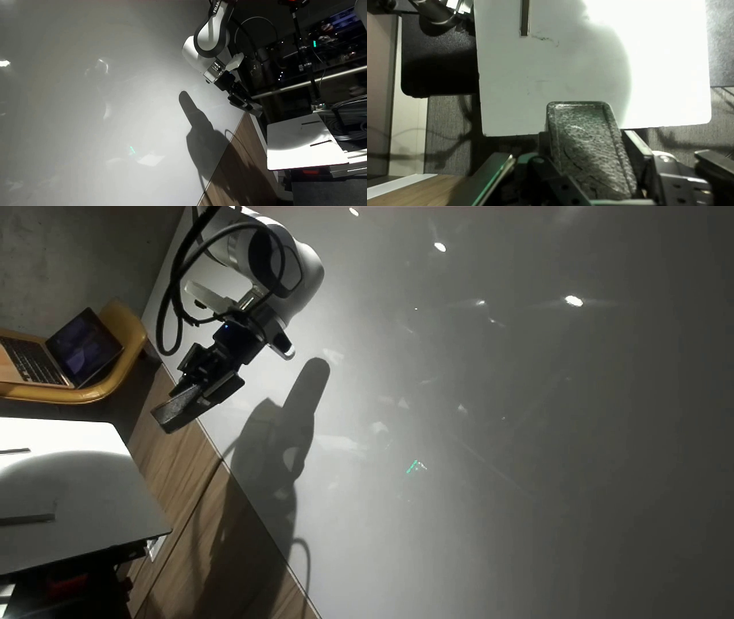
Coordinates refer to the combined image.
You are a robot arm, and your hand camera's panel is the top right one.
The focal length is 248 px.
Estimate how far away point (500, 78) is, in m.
0.351
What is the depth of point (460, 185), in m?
1.215
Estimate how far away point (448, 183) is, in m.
1.269
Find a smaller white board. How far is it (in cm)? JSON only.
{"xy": [552, 74], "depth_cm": 34.2}
